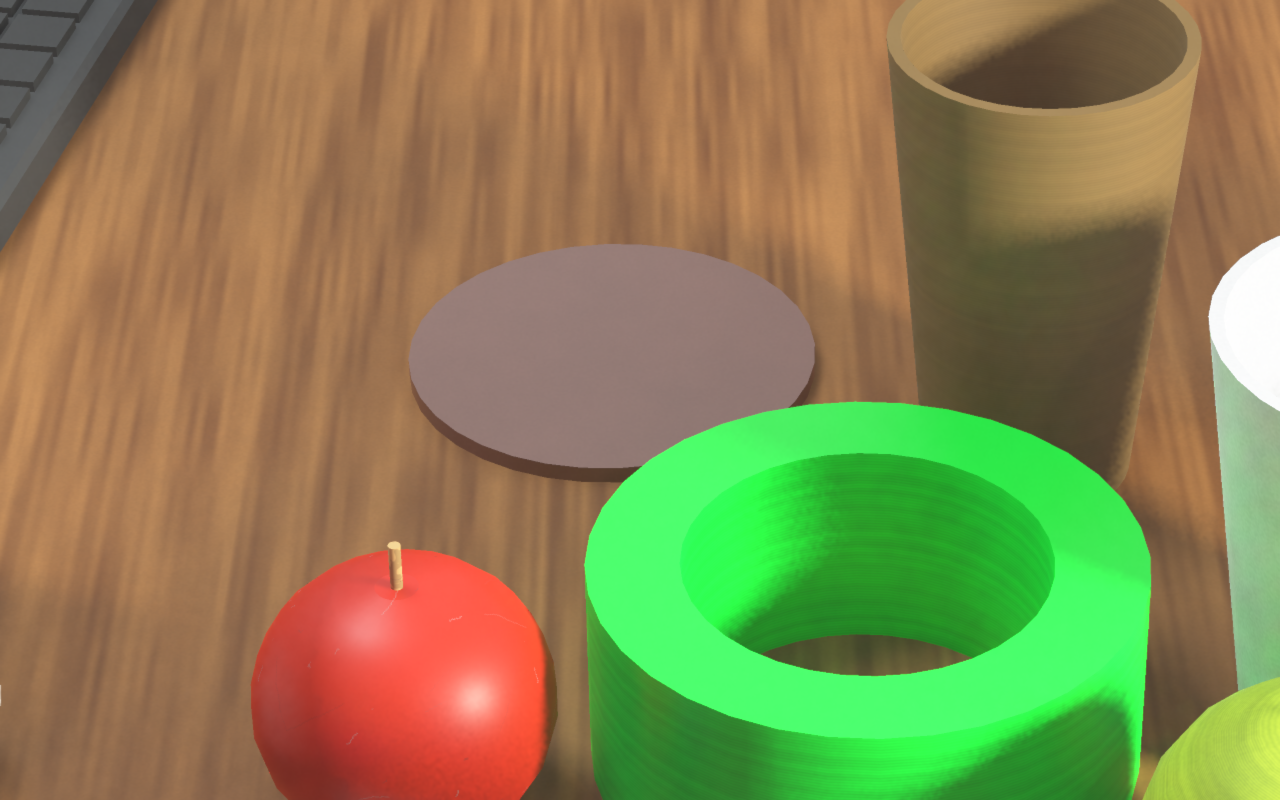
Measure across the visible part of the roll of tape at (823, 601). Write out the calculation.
True size ≈ 11.2 cm
Endpoints: (586, 601), (1149, 601)
Apparent size = 1149 − 586 = 563 px
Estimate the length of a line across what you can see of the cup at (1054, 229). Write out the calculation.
True size ≈ 5.9 cm
Endpoints: (901, 203), (1166, 249)
Apparent size = √((1166 − 901)² + (249 − 203)²) = 269 px
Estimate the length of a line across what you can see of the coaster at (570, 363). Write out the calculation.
True size ≈ 9.7 cm
Endpoints: (409, 363), (814, 363)
Apparent size = 814 − 409 = 405 px
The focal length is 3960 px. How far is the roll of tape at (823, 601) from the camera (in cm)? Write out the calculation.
Distance from the camera = focal length × true size ÷ apparent size = 3960 × 11.2 ÷ 563 = 78.8 cm
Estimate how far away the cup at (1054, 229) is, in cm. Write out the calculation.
Distance from the camera = focal length × true size ÷ apparent size = 3960 × 5.9 ÷ 269 = 86.9 cm
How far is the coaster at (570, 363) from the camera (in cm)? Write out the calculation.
Distance from the camera = focal length × true size ÷ apparent size = 3960 × 9.7 ÷ 405 = 94.8 cm
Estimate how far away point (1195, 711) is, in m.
0.837
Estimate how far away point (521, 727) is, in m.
0.782
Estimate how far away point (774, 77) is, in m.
1.065
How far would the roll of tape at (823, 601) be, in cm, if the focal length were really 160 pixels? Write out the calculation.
Distance from the camera = focal length × true size ÷ apparent size = 160 × 11.2 ÷ 563 = 3.2 cm
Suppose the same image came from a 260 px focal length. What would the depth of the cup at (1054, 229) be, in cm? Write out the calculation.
Distance from the camera = focal length × true size ÷ apparent size = 260 × 5.9 ÷ 269 = 5.7 cm
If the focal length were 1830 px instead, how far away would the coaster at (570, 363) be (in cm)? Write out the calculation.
Distance from the camera = focal length × true size ÷ apparent size = 1830 × 9.7 ÷ 405 = 43.8 cm
